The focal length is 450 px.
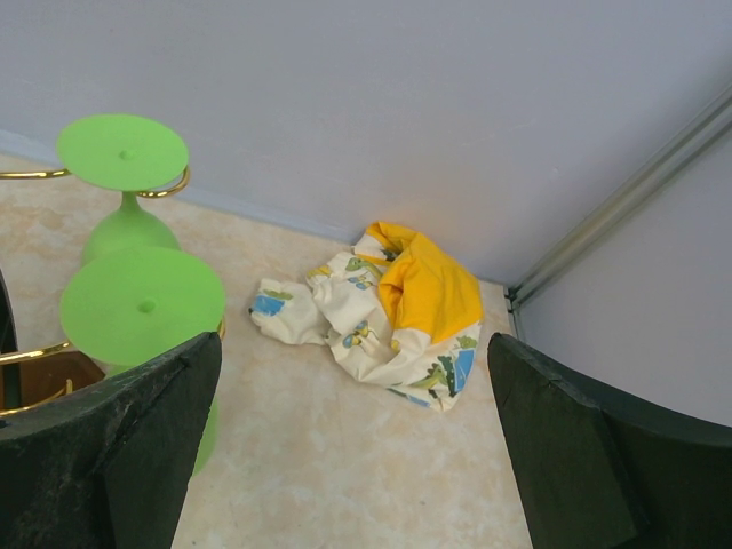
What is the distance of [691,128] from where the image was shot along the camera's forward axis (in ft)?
1.705

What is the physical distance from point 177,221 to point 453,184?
0.370m

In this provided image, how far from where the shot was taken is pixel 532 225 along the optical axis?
67.0cm

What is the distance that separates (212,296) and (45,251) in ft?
1.257

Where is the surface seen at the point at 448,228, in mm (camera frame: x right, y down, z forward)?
(125, -76, 677)

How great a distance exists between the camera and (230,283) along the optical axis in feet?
1.835

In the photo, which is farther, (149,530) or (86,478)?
(149,530)

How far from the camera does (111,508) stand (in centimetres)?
8.3

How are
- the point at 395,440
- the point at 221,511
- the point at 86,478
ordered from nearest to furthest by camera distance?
the point at 86,478
the point at 221,511
the point at 395,440

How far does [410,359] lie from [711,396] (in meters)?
0.309

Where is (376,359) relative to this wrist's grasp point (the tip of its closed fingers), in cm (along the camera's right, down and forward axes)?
(1.7, 7.5, 37.8)

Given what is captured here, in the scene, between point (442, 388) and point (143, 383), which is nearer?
point (143, 383)

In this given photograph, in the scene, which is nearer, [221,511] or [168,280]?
[168,280]

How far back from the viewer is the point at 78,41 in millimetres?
470

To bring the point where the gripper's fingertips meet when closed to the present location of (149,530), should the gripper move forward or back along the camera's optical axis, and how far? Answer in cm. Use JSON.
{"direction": "back", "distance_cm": 5.0}

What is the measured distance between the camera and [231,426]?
1.521 ft

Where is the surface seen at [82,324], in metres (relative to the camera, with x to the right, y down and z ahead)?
(-0.130, 0.021, 0.204)

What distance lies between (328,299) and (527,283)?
378 millimetres

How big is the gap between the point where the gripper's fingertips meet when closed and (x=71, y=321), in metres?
0.142

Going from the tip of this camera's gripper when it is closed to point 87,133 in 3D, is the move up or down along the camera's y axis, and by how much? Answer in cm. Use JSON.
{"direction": "up", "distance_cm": 11.2}

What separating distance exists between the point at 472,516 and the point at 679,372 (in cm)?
28.0

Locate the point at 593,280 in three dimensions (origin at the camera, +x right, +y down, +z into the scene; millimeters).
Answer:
(326, 4, 638)

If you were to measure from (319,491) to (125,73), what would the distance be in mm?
502

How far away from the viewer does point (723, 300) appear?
46.3 centimetres

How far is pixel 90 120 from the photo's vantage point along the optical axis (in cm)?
28.8

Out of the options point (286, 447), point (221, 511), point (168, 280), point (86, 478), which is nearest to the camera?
point (86, 478)

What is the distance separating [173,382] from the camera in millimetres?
111
